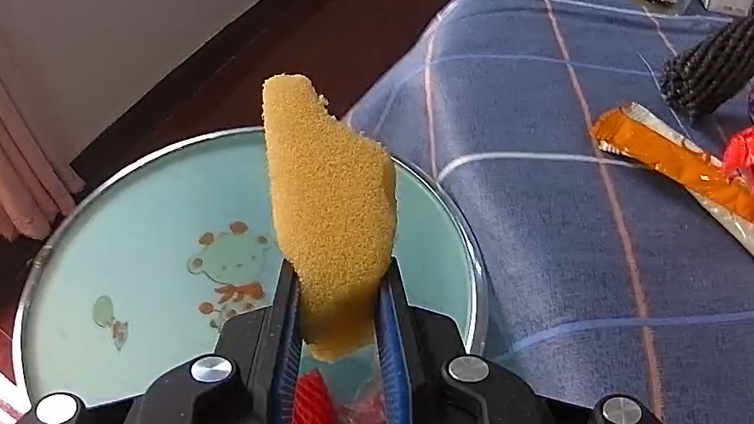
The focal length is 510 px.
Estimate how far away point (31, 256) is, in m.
1.018
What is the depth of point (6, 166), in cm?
84.6
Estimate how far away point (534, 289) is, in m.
0.177
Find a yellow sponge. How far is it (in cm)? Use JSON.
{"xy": [329, 177], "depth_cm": 12.5}
